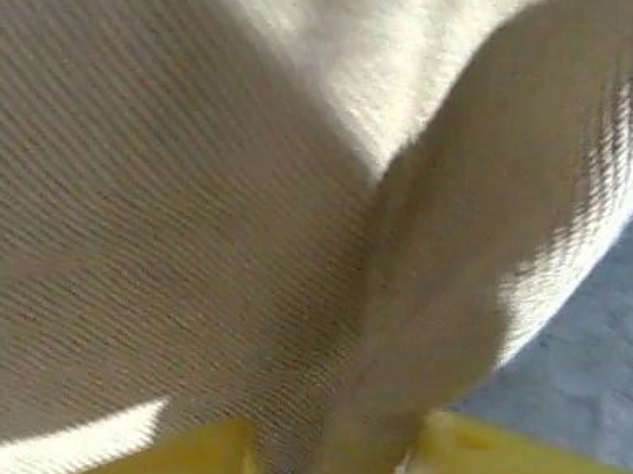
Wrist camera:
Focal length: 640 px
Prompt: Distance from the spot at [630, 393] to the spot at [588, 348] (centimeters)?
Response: That's roughly 1.4 cm.

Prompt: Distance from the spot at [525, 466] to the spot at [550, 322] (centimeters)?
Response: That's roughly 10.2 cm.

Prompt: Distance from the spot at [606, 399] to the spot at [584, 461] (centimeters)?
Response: That's roughly 10.0 cm.

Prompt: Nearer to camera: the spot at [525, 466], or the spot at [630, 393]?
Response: It looks like the spot at [525, 466] is nearer.

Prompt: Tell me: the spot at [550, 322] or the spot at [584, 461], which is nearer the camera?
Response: The spot at [584, 461] is in front.

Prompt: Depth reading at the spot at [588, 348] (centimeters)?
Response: The depth is 16.5 cm.

